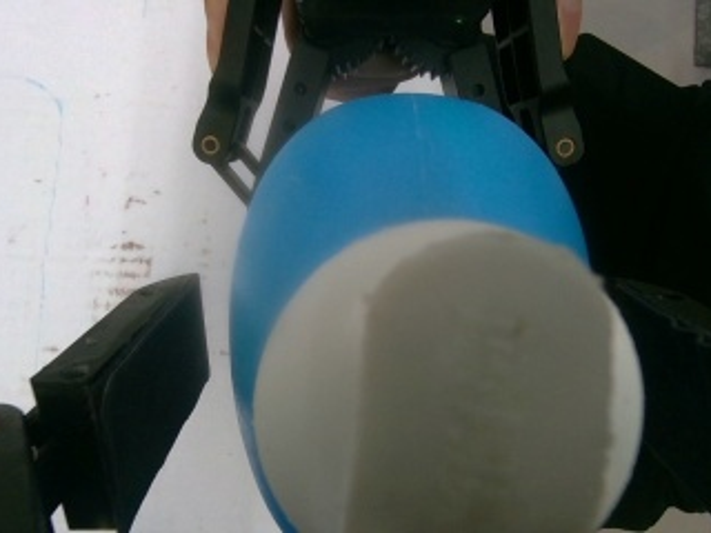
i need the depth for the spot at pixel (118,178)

about 35.8 cm

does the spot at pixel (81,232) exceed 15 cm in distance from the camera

yes

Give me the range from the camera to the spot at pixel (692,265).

about 38.9 cm

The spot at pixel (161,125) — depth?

about 36.1 cm

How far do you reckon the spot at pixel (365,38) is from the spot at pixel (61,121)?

about 33.3 cm

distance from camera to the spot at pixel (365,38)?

about 11.5 cm

